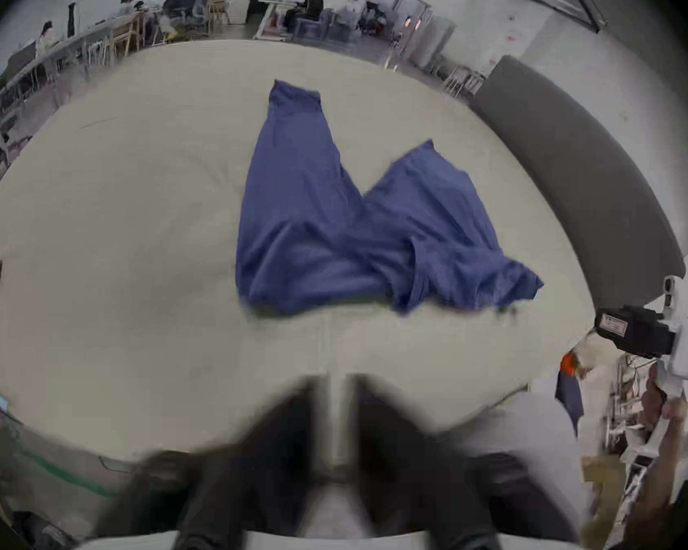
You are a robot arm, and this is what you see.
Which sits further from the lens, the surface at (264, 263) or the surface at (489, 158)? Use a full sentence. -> As for the surface at (489, 158) and the surface at (264, 263), the farther away is the surface at (489, 158).
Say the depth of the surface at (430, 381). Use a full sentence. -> The camera sees the surface at (430, 381) at a depth of 24.1 centimetres.
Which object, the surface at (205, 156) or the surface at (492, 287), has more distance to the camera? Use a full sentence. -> As for the surface at (205, 156) and the surface at (492, 287), the farther away is the surface at (492, 287).
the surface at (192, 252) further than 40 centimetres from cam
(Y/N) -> N
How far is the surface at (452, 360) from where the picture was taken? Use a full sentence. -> From the viewpoint of this photo, the surface at (452, 360) is 26.3 centimetres away.
